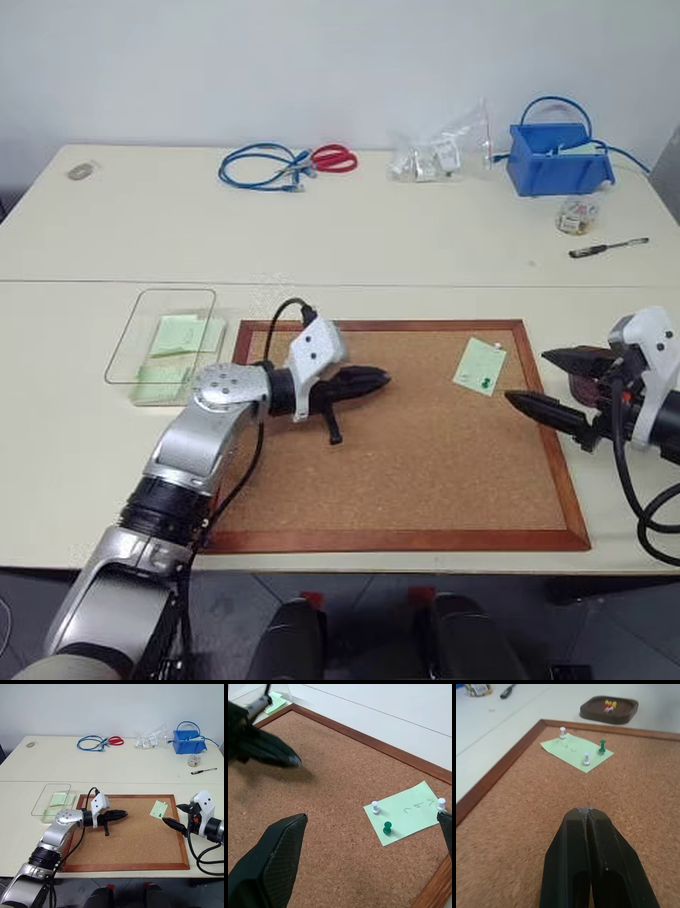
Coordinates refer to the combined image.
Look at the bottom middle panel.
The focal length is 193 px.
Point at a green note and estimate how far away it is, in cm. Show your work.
Position in the image: (407, 813)
Edges: (373, 827), (437, 799)
Size in the image = √((437 − 373)² + (827 − 799)²) = 70 px
True size ≈ 7.7 cm
Distance from the camera = focal length × true size / size in the image = 193 × 7.7 / 70 = 21.2 cm
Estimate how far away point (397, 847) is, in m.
0.180
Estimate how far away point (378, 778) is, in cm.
23.3
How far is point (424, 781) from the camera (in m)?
0.223
